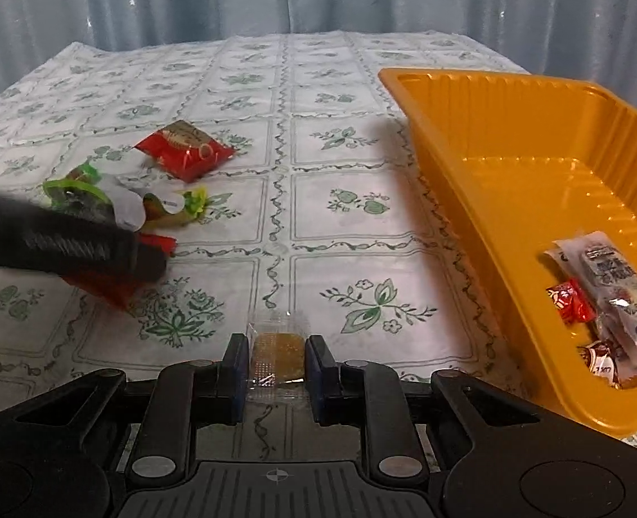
How far does the spot at pixel [144, 10] lie from the point of view of this shot (centimetres)? Just the number.
Answer:
66.4
which is deeper the spot at pixel [355, 277] or the spot at pixel [479, 123]
Answer:
spot at pixel [479, 123]
For this image, determine the depth of the spot at pixel [368, 160]. (in centimetres) Just the number.
Answer:
30.5
What's the depth of the spot at pixel [324, 48] in this frame (centimetres)? Just the number.
Answer:
55.1
